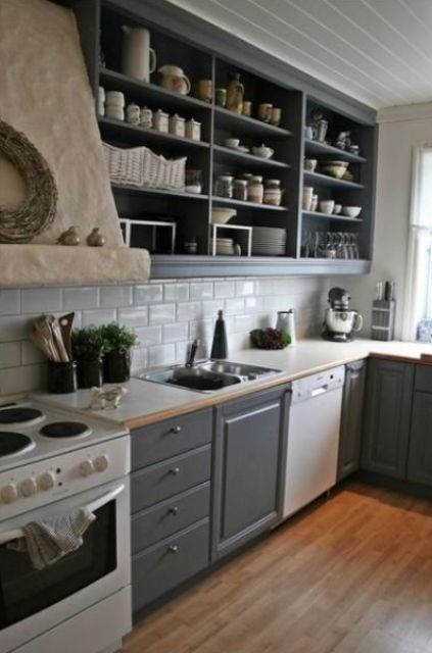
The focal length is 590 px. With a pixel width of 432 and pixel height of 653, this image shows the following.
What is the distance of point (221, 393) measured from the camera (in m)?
2.49

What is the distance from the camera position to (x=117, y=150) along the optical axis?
2330 millimetres

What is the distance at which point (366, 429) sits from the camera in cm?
375

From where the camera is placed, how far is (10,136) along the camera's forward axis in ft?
6.36

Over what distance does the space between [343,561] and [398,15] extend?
2.49m

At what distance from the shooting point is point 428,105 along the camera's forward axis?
3.94m

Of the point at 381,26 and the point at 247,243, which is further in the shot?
the point at 247,243

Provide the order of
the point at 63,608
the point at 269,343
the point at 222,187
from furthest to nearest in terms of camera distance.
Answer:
the point at 269,343
the point at 222,187
the point at 63,608

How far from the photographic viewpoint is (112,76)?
2.29 metres

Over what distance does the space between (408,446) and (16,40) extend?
9.80 feet

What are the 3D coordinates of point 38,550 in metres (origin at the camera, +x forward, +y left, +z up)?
(1.68, 0.51, -0.64)

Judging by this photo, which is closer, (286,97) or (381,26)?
(381,26)

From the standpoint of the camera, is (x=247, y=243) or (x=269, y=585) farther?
(x=247, y=243)

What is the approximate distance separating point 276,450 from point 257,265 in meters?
0.97

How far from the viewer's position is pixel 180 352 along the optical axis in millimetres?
3146

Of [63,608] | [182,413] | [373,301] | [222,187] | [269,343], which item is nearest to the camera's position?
[63,608]

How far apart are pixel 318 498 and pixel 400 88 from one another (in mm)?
2552

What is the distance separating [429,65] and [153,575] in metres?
2.88

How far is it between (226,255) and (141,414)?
1131mm

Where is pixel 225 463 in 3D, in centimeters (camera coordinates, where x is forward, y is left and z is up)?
(257, -4, -60)

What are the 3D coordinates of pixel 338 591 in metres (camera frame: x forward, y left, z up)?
(2.60, -0.54, -1.17)

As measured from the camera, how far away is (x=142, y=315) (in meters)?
2.91

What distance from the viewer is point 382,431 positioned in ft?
12.1
